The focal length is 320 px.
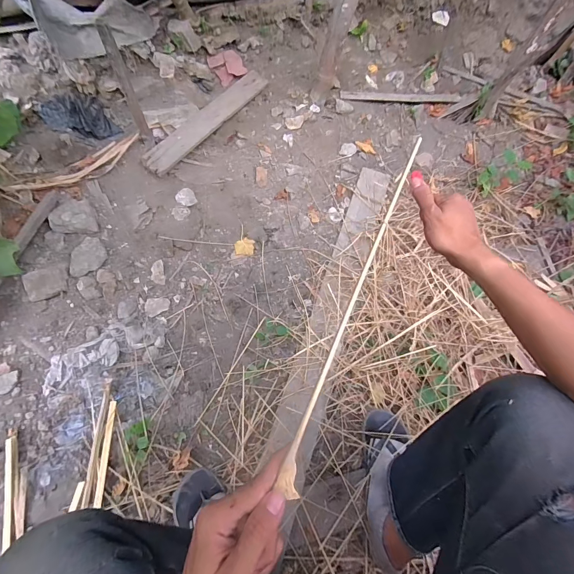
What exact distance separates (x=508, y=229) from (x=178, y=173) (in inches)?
42.69

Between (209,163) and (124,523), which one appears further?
(209,163)

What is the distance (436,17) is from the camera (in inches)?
51.38

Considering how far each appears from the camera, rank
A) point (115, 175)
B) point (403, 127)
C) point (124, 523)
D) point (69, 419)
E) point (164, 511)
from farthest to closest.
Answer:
1. point (403, 127)
2. point (115, 175)
3. point (69, 419)
4. point (164, 511)
5. point (124, 523)

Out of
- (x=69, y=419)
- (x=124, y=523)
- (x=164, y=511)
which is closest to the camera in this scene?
(x=124, y=523)

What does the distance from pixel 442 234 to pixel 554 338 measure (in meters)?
0.169

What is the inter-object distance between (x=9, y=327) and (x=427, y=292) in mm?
1156

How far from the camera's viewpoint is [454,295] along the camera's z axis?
0.883m

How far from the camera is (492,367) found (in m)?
0.815

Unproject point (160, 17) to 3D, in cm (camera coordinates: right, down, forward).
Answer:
(-43.6, -92.6, 108.8)

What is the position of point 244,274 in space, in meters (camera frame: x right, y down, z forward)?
(-0.131, -0.040, 0.971)

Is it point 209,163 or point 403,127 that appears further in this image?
point 403,127

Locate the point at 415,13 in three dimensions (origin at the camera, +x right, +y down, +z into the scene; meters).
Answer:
(0.529, -1.126, 1.302)

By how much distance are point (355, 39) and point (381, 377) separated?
1.362 m

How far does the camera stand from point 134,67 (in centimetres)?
108.3

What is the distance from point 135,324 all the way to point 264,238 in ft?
1.498

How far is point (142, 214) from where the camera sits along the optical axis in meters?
0.986

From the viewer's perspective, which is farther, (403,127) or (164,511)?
(403,127)

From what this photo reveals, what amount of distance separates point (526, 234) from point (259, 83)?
1079 millimetres

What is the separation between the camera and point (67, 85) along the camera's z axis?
103.5 cm

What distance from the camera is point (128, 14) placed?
1.021 m

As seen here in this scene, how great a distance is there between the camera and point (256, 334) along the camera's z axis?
876 mm

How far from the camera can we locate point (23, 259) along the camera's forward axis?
0.883 m
